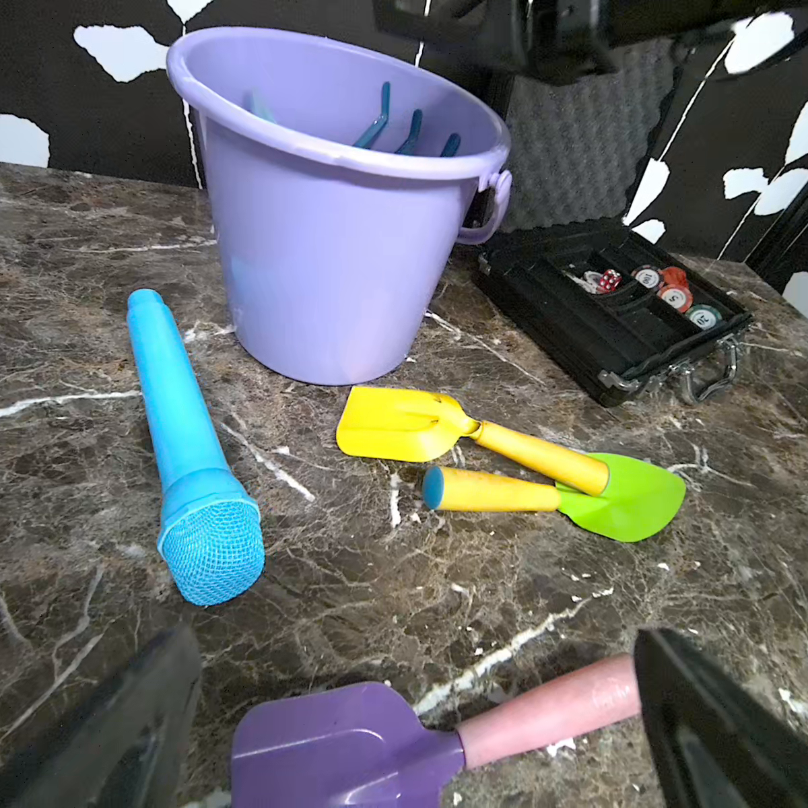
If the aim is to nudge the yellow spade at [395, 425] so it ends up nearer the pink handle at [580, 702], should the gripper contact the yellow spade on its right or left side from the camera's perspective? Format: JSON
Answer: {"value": "left"}
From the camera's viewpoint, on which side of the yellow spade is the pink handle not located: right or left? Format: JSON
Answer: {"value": "left"}
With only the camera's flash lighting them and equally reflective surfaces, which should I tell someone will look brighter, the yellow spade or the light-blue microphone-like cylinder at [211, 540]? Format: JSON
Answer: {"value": "the light-blue microphone-like cylinder"}
